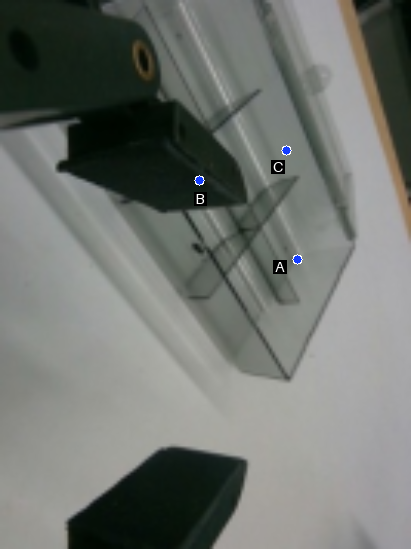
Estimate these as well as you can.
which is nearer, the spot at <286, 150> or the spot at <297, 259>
The spot at <286, 150>
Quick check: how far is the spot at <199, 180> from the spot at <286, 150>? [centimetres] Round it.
18 cm
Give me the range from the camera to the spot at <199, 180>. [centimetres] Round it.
9 cm
